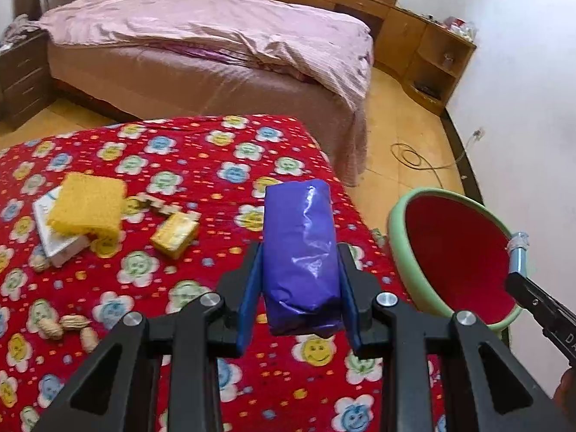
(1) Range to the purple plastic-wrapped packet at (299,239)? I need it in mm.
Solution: 109 millimetres from the camera.
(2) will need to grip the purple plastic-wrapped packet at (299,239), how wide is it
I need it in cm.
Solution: I'd put it at 3.1 centimetres.
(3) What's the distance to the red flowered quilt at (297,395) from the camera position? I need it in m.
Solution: Maybe 0.158 metres.
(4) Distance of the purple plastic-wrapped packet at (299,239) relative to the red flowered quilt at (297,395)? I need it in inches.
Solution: Just about 6.0 inches.
